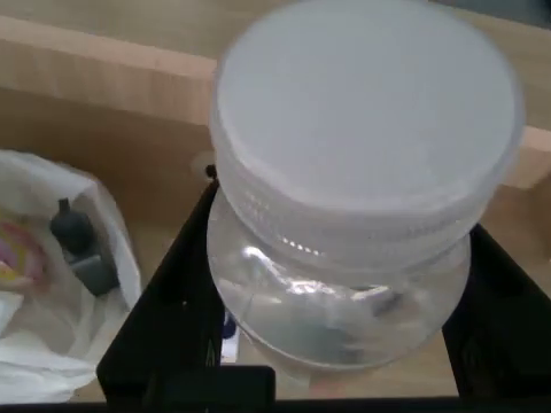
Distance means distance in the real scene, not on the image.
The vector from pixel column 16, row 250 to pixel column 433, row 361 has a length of 49.1 centimeters.
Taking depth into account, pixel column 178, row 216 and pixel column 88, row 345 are 18.6 centimeters apart.
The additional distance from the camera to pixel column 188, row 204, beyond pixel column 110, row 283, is 11.1 centimeters.
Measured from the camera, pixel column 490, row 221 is 57.7 centimeters away.
